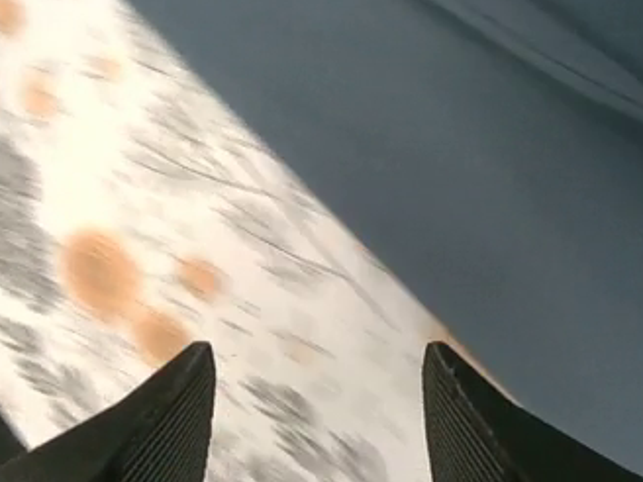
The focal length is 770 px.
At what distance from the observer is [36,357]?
0.364 m

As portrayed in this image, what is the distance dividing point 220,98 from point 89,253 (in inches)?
3.85

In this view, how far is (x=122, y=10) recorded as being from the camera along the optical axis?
0.294 metres

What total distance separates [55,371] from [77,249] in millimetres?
66

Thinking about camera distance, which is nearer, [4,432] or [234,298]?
[234,298]

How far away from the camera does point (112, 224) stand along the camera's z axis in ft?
1.058

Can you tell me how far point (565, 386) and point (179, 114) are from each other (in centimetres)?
17.1

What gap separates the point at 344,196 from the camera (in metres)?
0.273

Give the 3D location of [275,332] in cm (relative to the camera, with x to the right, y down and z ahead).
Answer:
(-1.8, 3.6, 30.0)

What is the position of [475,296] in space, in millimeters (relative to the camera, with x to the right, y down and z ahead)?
(52, 19, 260)

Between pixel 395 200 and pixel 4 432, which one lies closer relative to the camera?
pixel 395 200

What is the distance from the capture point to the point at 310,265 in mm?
285

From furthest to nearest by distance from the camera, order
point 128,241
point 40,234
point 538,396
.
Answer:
point 40,234 → point 128,241 → point 538,396

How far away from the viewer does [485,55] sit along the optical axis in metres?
0.239

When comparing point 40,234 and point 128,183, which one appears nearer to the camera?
point 128,183

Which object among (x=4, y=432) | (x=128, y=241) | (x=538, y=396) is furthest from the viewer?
(x=4, y=432)

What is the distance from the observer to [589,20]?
224mm

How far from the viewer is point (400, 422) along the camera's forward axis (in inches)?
11.24

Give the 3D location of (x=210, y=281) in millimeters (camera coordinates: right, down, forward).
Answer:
(-44, 16, 307)

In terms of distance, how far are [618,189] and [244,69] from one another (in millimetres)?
134

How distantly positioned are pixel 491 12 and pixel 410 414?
0.143 meters

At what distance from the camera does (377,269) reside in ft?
0.899

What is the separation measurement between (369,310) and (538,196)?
0.243 ft
